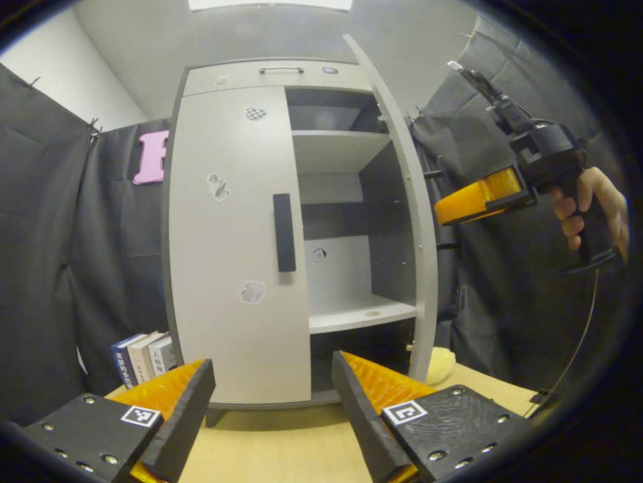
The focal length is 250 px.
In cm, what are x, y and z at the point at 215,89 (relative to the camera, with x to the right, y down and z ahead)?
(-24.1, -44.0, 44.9)

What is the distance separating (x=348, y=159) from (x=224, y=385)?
72.6 cm

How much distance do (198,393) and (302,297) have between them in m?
0.34

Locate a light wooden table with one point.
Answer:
[271, 455]

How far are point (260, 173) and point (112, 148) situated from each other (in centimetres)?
103.1

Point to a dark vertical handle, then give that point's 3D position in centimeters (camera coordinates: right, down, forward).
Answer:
(283, 232), at (-6.4, -1.8, 40.5)

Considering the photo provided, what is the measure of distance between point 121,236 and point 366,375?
1082mm

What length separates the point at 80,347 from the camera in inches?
21.66

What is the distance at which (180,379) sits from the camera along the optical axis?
9.9cm

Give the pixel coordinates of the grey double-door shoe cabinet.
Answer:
(271, 79)

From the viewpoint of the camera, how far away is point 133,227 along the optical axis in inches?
30.80

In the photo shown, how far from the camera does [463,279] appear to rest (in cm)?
97.3

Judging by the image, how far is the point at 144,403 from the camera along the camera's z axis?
2.50 inches

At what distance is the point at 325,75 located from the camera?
507 millimetres

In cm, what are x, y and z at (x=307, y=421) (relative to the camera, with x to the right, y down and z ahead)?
(0.0, 45.4, 39.5)

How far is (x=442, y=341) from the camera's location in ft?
3.04

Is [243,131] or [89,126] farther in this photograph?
[89,126]

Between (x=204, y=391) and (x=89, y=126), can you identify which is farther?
(x=89, y=126)

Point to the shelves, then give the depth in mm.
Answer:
(362, 312), 540 mm

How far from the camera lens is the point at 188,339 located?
15.19 inches

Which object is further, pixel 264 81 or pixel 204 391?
pixel 264 81
